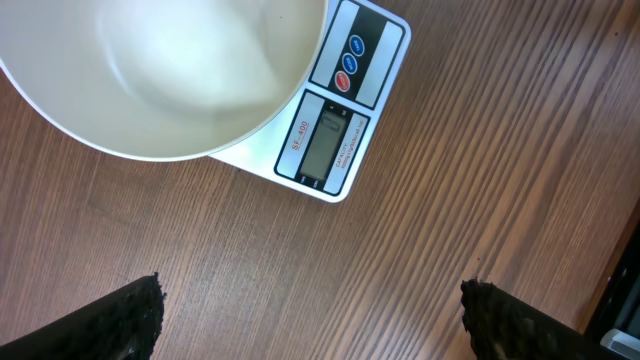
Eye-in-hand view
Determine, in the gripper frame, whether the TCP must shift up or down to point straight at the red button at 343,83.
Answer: up
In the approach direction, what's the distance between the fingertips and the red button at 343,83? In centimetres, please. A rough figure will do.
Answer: ~18 cm
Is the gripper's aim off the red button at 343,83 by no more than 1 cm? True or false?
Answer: false
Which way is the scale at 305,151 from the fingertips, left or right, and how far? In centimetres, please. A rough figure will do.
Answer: 1 cm left
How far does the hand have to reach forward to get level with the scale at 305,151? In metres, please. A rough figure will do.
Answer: ~0.16 m
